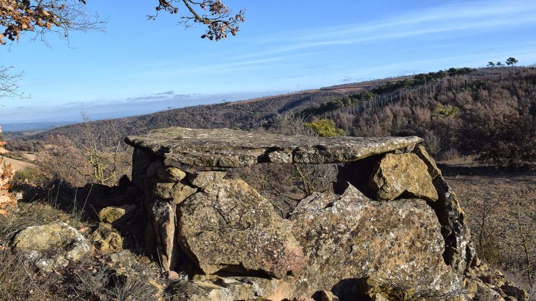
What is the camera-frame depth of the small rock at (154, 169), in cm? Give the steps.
Opposite edges: (161, 161), (146, 176)
Physical size across the view: about 33.3 cm
Size in the image = sqrt((161 - 146)^2 + (176 - 161)^2) = 21 px
Focal length: about 390 px
Depth = focal length * physical size / size in the image = 390 * 33.3 / 21 = 618.4 cm
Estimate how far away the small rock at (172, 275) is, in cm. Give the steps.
Opposite edges: (165, 275), (179, 275)
Physical size across the view: about 19.1 cm
Size in the image = 179 - 165 = 14 px
Depth = focal length * physical size / size in the image = 390 * 19.1 / 14 = 532.1 cm
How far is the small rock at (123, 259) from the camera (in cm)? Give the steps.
Opposite edges: (109, 258), (134, 258)
Physical size across the view: about 33.9 cm
Size in the image = 134 - 109 = 25 px
Depth = focal length * physical size / size in the image = 390 * 33.9 / 25 = 528.8 cm
